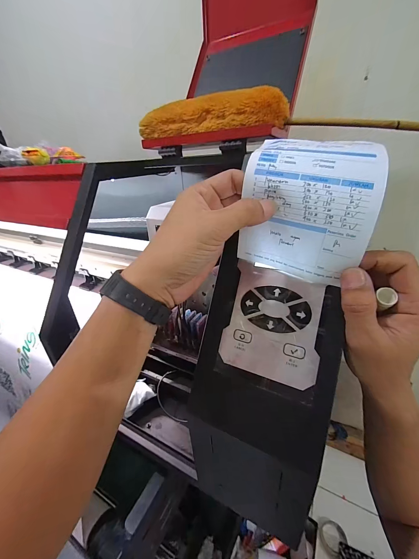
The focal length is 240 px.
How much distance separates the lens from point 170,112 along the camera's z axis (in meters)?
0.431

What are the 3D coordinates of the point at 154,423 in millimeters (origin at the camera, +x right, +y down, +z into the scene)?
(-106, 278, 458)

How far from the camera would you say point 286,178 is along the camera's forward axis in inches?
7.51

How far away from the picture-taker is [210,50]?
0.588 metres

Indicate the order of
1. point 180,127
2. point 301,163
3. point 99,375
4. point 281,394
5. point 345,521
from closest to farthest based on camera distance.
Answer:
1. point 99,375
2. point 301,163
3. point 281,394
4. point 180,127
5. point 345,521

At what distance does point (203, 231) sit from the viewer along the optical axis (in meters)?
0.174

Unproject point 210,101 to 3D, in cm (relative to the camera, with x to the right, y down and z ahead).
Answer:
(0.1, -29.3, 39.0)

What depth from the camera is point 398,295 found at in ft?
0.609

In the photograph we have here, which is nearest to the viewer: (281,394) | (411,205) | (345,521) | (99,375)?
(99,375)

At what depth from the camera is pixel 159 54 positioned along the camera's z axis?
71.7 centimetres

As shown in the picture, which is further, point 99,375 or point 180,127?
point 180,127

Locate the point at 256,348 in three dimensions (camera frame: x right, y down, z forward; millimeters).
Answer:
(45, 67, 229)

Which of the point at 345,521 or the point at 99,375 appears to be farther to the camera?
the point at 345,521

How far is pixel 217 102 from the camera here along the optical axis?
0.383 metres

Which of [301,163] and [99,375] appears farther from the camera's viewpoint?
[301,163]

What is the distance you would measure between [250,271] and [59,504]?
9.06 inches

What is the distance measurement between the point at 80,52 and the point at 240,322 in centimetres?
83.6

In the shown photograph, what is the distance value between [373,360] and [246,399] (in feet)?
0.374

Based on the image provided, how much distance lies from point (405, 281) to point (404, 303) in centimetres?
1.8

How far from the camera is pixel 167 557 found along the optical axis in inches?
27.91

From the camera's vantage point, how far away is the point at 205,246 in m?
0.177

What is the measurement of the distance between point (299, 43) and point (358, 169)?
18.91 inches

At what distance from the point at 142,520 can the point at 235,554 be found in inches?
25.27
